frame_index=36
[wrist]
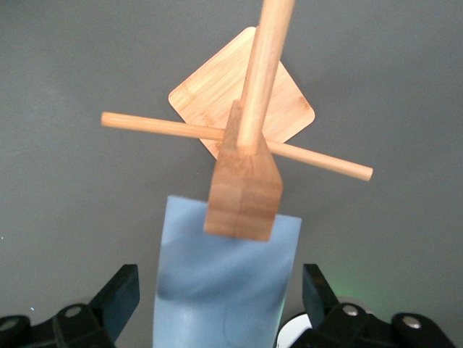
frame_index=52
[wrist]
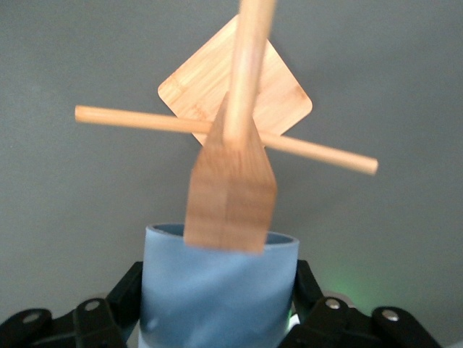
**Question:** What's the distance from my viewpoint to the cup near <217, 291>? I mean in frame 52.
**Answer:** The cup near <217, 291> lies at roughly 0.110 m from the camera.

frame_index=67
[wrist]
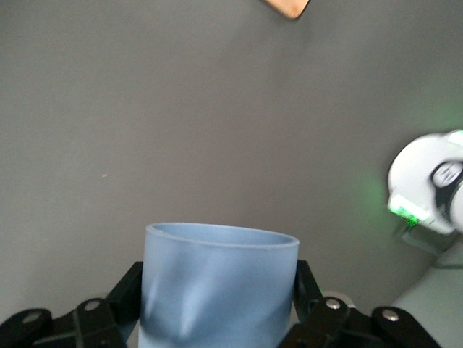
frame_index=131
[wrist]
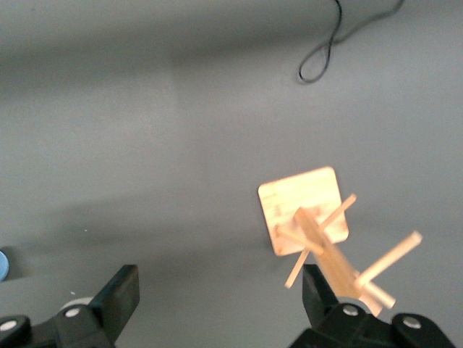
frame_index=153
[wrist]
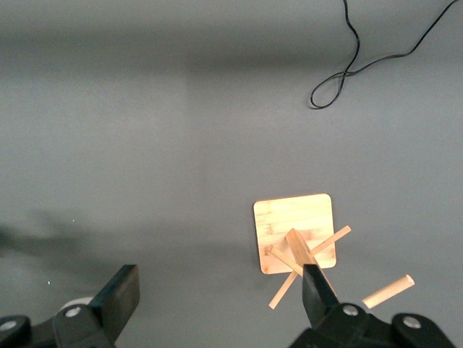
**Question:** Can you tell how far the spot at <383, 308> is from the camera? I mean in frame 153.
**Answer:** Looking through the camera, the spot at <383, 308> is about 0.615 m away.

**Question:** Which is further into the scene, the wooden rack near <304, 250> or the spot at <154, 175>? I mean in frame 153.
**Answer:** Comparing the wooden rack near <304, 250> with the spot at <154, 175>, the object at greater depth is the spot at <154, 175>.

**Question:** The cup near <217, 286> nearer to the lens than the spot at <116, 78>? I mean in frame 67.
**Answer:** yes

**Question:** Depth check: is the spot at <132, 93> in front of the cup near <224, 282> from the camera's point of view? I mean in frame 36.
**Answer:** no

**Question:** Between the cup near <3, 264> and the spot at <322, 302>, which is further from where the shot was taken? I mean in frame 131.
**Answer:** Measured from the camera, the farther of the spot at <322, 302> and the cup near <3, 264> is the cup near <3, 264>.

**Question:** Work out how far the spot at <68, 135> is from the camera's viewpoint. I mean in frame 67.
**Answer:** Looking through the camera, the spot at <68, 135> is about 0.494 m away.

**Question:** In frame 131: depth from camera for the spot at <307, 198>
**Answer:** The spot at <307, 198> has a depth from the camera of 0.585 m.

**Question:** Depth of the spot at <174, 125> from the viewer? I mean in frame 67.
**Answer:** The camera is separated from the spot at <174, 125> by 0.500 m.

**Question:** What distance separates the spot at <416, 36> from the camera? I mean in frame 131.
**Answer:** Seen from the camera, the spot at <416, 36> lies at a depth of 0.541 m.

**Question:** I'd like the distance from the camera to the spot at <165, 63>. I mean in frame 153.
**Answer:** The spot at <165, 63> appears at a camera distance of 0.575 m.

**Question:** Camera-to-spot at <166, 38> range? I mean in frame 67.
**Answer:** In camera coordinates, the spot at <166, 38> has a depth of 0.456 m.

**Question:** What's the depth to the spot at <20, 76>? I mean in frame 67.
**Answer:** The spot at <20, 76> is at a depth of 0.459 m.

